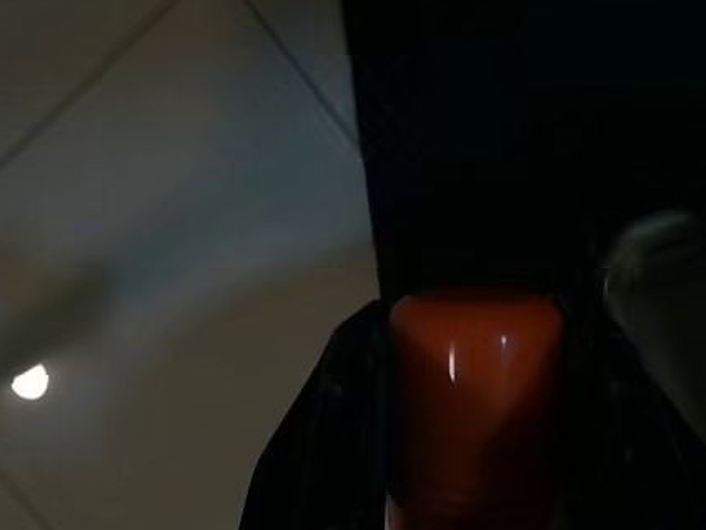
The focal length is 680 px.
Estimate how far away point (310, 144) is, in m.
0.658
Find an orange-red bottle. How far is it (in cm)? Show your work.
Position in the image: (475, 507)
Opposite edges: (399, 466), (555, 468)
Span in the image = √((555 − 399)² + (468 − 466)²) = 156 px
Real span ≈ 2.1 cm
Depth = focal length × real span ÷ span in the image = 680 × 2.1 ÷ 156 = 9.2 cm
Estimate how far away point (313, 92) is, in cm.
65.0
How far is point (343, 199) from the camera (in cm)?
65.5
